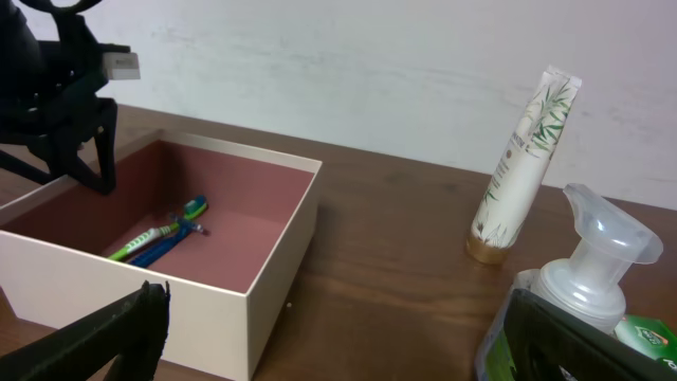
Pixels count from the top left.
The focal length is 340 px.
> would 19 cm of forward travel leave the gripper short of the bottle @ (577, 280)
Return a boolean.
false
> How far apart are the fingertips and the toothbrush @ (196, 206), in centimetres?
33.1 cm
> My fingers vs the bottle @ (577, 280): how far apart, left to right, in centimetres?
right by 13.0 cm
